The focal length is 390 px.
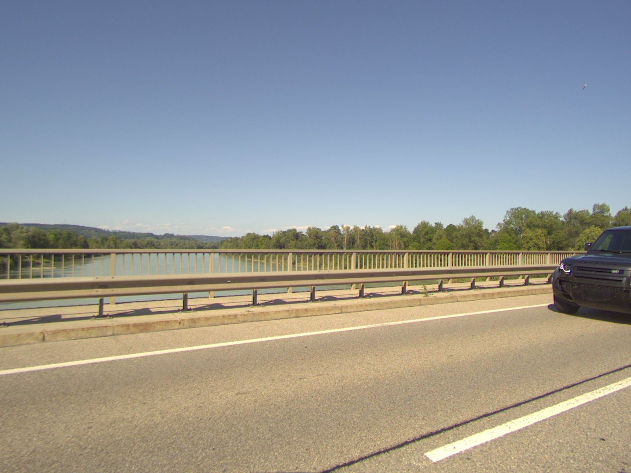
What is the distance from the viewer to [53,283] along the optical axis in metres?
5.41

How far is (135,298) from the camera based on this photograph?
7.33 m

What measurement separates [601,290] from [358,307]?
4.69 metres

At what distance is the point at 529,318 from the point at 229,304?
18.5ft

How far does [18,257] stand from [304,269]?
4.92 meters

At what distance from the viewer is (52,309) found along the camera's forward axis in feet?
20.6

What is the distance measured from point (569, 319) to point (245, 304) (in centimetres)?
613

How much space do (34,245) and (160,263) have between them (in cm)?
210

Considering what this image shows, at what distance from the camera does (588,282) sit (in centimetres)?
803

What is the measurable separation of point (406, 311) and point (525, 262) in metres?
6.11

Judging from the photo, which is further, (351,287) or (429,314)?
(351,287)

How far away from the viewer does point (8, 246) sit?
6217mm

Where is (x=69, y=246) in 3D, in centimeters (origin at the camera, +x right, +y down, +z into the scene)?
(-435, 17, 669)

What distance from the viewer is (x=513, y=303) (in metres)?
9.14

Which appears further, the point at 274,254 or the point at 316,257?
the point at 316,257

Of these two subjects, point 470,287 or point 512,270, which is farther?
point 512,270

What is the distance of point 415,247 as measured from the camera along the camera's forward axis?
450 inches

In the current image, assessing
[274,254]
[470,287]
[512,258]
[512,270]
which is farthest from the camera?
[512,258]

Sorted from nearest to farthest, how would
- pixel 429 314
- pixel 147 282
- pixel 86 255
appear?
pixel 147 282, pixel 86 255, pixel 429 314

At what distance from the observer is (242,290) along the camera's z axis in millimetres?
8627

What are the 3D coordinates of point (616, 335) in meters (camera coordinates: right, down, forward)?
(4.81, 1.52, 6.42)

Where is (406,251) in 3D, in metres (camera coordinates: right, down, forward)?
(2.59, 0.40, 11.21)

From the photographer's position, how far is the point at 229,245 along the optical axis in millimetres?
8263
